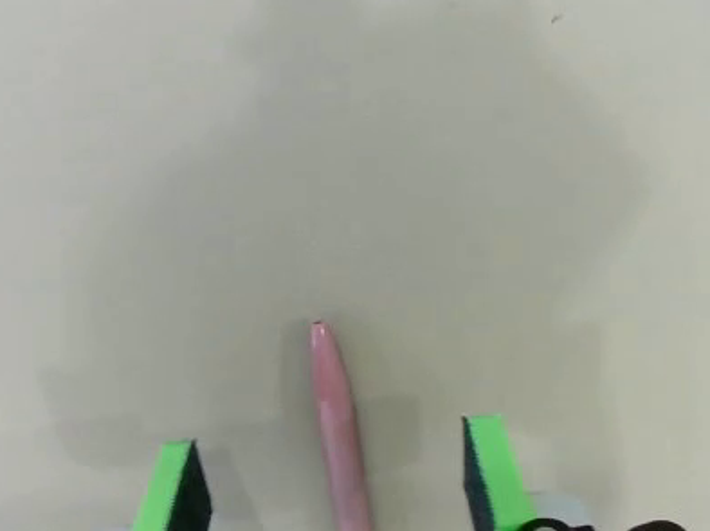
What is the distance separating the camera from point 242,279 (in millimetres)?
154

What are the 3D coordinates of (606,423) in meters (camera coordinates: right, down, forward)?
(0.070, 0.043, 0.168)

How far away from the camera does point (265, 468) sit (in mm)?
172

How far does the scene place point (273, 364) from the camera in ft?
0.528

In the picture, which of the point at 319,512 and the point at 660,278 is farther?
the point at 319,512

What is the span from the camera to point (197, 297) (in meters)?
0.155

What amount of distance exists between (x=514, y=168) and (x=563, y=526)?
0.078 m

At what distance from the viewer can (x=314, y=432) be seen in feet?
0.550

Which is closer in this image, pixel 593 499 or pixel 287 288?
pixel 287 288

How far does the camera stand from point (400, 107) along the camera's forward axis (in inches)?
5.53

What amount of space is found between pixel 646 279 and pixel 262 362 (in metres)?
0.099

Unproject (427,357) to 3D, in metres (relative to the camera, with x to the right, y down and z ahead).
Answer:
(0.018, 0.023, 0.161)

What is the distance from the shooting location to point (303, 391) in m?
0.163

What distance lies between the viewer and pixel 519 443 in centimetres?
17.0

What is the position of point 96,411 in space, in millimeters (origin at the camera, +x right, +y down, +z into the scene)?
(-71, 40, 166)

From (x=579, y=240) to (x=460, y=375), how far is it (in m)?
0.045

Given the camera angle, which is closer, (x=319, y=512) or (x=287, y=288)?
(x=287, y=288)

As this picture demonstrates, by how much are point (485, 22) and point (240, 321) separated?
0.090 meters

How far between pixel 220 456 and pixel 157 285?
5.1cm

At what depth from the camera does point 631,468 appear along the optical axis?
0.173m

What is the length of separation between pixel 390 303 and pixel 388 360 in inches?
0.61
